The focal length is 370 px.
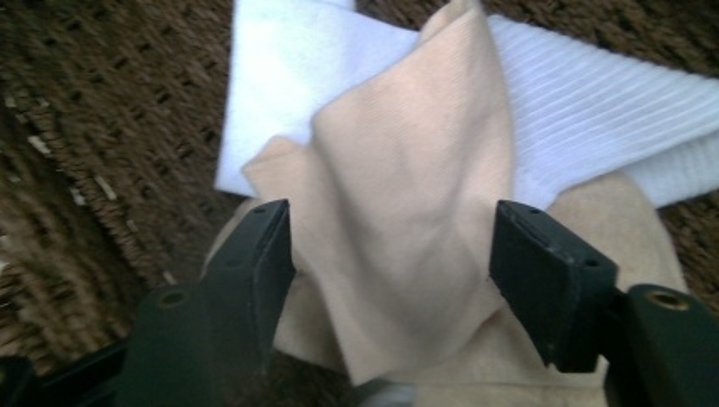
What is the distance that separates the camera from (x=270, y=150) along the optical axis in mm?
134

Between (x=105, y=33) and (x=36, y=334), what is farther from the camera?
(x=105, y=33)

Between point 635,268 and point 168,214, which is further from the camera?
point 168,214

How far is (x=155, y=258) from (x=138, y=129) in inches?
2.18

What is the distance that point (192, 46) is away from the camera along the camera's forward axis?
6.14 inches

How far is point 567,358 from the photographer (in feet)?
0.223

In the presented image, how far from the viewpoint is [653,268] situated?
0.111 meters

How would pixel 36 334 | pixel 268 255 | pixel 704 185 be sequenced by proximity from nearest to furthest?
pixel 268 255 < pixel 36 334 < pixel 704 185

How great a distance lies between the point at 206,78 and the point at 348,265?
0.108 metres

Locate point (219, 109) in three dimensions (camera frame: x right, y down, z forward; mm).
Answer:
(-58, -39, 153)

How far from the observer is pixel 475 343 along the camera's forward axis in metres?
0.122

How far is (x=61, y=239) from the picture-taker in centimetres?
12.2

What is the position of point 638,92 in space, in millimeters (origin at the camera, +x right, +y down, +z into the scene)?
(87, -35, 114)

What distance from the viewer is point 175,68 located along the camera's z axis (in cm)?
15.6

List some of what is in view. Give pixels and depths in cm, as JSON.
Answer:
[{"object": "beige sock", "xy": [406, 212], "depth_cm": 8.7}, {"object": "white sock", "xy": [592, 109], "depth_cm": 11.8}]

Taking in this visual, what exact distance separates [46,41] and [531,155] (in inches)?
8.11

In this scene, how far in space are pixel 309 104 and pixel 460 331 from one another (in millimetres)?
96

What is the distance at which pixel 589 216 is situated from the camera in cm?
11.5
